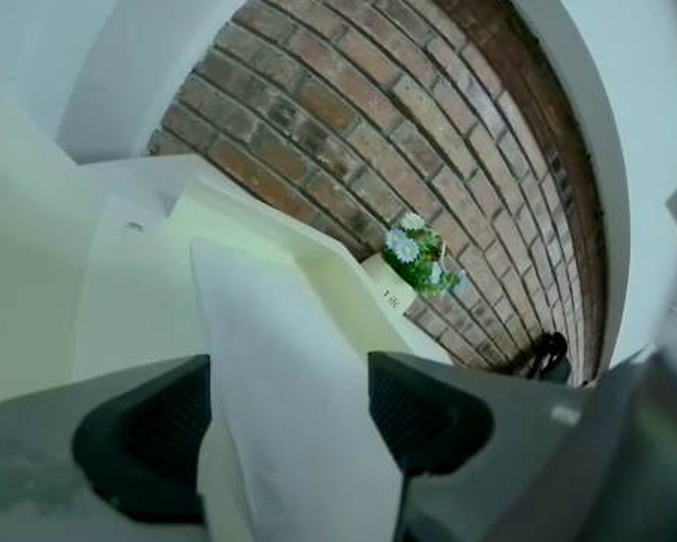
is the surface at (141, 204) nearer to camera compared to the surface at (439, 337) yes
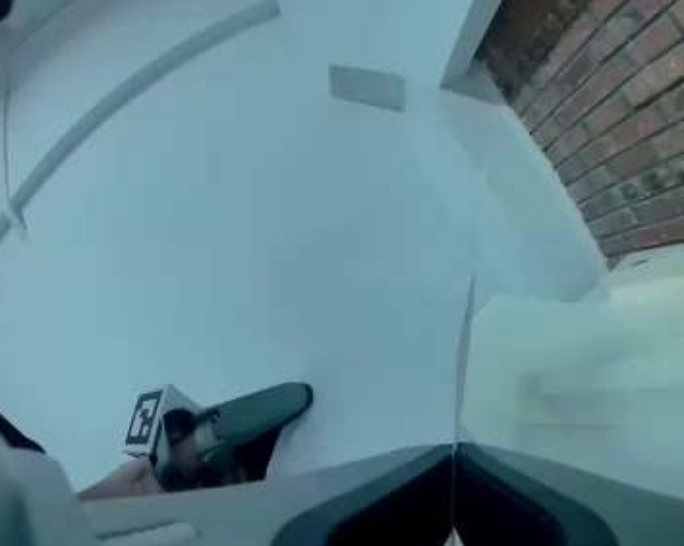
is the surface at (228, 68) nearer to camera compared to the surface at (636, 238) no
